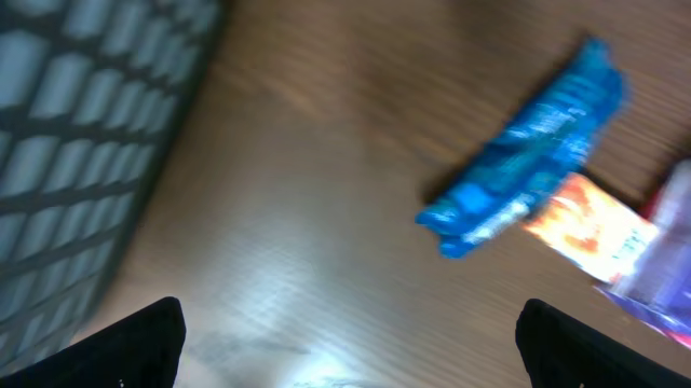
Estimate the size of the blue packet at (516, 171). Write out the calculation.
Actual size ≈ 19.2 cm
Edges: (441, 249), (617, 70)
Size in pixels = √((617 - 441)² + (249 - 70)²) = 251 px
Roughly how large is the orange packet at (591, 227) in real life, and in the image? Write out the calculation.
Actual size ≈ 7.9 cm
Edges: (550, 199), (636, 259)
Size in pixels = √((636 - 550)² + (259 - 199)²) = 105 px
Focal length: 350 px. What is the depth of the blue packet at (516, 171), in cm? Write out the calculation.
Distance = focal length · actual size / size in pixels = 350 · 19.2 / 251 = 26.8 cm
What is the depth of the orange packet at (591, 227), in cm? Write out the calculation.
Distance = focal length · actual size / size in pixels = 350 · 7.9 / 105 = 26.3 cm
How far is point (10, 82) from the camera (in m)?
0.124
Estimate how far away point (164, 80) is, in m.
0.223
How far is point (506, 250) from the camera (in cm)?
28.6
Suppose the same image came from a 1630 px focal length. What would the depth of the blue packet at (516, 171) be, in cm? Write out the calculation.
Distance = focal length · actual size / size in pixels = 1630 · 19.2 / 251 = 124.7 cm
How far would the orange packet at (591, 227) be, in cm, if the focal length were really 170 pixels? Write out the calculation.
Distance = focal length · actual size / size in pixels = 170 · 7.9 / 105 = 12.8 cm
